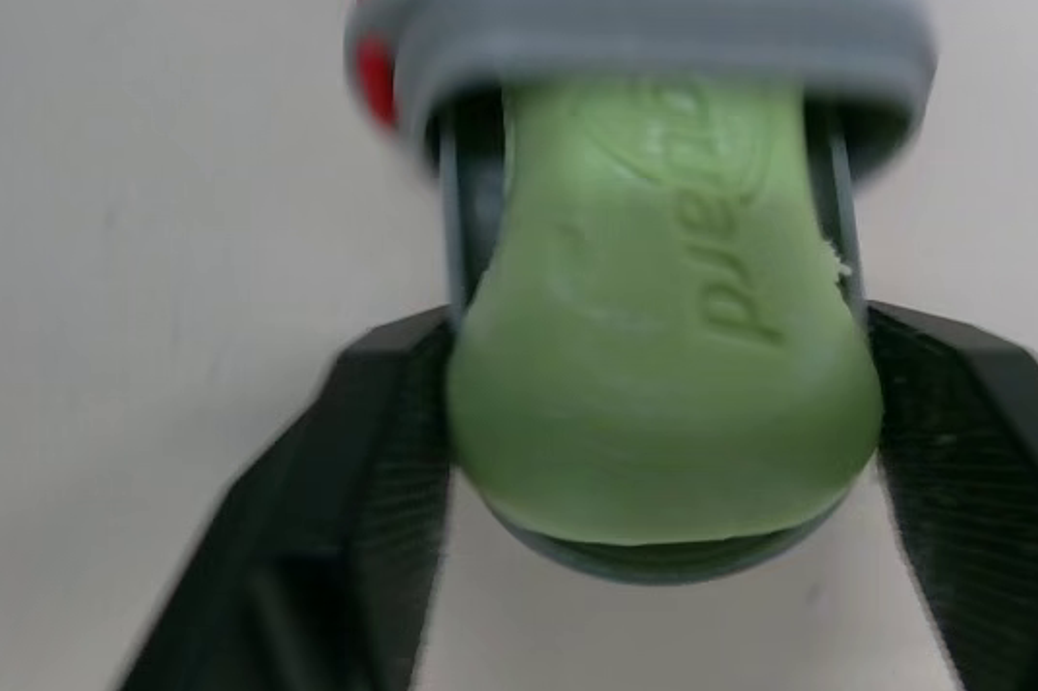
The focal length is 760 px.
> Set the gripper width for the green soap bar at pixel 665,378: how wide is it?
approx. 4.1 cm
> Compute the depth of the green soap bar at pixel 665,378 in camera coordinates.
approx. 7.6 cm
